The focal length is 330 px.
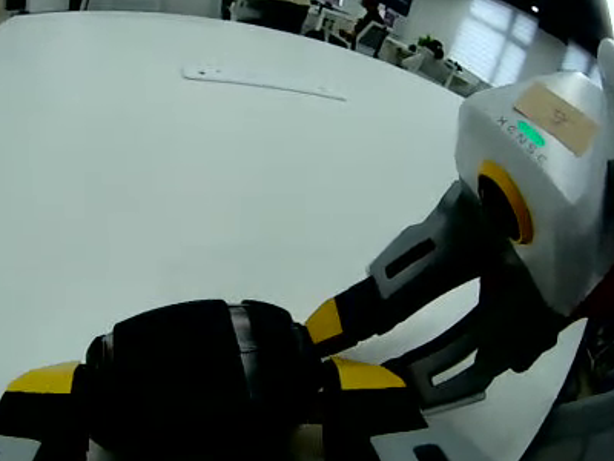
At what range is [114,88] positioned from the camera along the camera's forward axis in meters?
0.308

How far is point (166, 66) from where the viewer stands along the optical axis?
0.390 meters

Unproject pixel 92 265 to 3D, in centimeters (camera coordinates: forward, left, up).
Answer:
(16.5, 12.7, -2.3)

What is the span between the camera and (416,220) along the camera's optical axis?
0.317 meters

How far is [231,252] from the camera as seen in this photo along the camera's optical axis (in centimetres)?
21.2

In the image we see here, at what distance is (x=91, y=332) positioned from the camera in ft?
0.456

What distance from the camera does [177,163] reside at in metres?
0.254

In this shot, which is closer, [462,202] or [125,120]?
[462,202]

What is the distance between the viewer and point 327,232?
10.19 inches

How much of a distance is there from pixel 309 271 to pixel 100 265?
0.137m

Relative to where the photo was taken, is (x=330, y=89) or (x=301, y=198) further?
(x=330, y=89)

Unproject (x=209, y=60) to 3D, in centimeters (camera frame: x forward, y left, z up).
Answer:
(44.8, 14.3, 26.9)

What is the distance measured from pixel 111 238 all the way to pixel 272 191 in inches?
5.34

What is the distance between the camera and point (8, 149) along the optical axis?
7.46 inches

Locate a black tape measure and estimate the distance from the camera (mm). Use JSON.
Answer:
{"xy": [201, 391], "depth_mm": 75}

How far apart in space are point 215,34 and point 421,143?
0.470 m

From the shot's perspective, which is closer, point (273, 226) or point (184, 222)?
point (184, 222)

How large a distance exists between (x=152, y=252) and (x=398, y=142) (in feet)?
1.214
